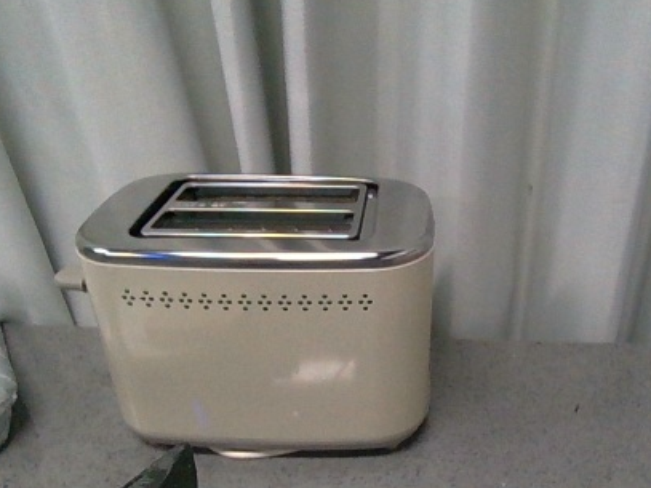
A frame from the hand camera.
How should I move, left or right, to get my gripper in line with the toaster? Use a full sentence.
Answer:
To reach the toaster, the hand has to go left.
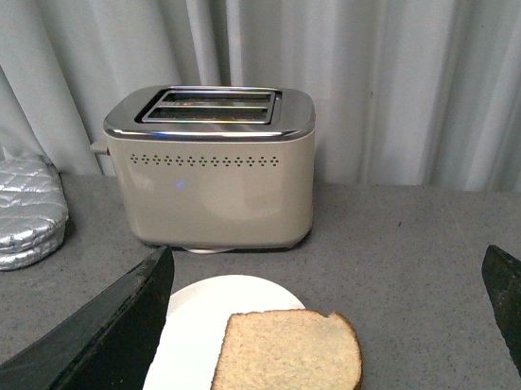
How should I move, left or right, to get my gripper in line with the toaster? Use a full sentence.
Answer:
To reach the toaster, the hand has to go left.
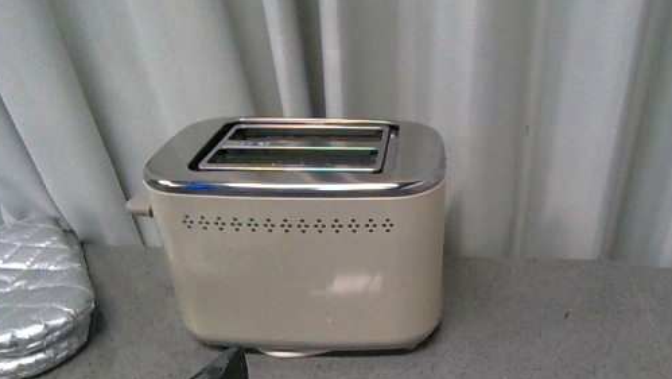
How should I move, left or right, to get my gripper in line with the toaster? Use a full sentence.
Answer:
To reach the toaster, the hand has to go left.
